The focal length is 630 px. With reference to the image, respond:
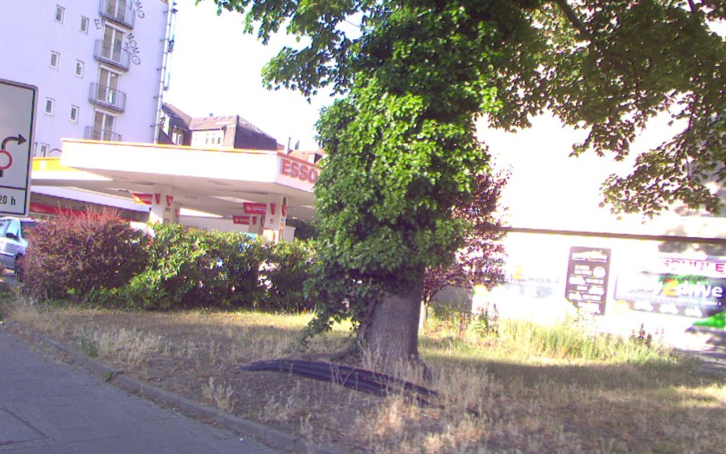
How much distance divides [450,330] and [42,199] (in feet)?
109

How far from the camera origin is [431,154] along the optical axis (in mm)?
5619

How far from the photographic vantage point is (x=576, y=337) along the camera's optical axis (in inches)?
454

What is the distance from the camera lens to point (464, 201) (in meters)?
6.11

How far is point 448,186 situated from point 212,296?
6982mm

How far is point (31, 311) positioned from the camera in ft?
29.4

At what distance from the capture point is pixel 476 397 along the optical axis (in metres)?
5.58

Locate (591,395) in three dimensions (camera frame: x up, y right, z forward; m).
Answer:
(-1.82, 2.53, 7.19)

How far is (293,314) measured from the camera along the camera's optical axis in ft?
42.3

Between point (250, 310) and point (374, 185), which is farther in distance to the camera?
point (250, 310)

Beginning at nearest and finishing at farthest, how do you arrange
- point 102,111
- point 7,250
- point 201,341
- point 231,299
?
point 201,341 → point 231,299 → point 7,250 → point 102,111

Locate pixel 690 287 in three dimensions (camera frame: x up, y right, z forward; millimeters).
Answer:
(-2013, 11011, 22409)

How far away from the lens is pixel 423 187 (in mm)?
5731

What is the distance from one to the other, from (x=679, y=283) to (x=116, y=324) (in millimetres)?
20052

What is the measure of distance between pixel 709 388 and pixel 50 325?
31.7ft

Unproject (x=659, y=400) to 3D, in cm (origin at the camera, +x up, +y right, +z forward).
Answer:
(-200, 352, 779)

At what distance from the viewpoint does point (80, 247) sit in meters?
10.2

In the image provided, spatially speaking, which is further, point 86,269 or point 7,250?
point 7,250

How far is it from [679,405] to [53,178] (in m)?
26.3

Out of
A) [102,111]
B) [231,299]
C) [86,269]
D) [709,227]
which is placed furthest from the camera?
[102,111]

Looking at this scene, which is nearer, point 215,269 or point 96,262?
point 96,262

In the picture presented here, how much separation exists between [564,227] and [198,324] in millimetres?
18098

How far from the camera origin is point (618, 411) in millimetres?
6537
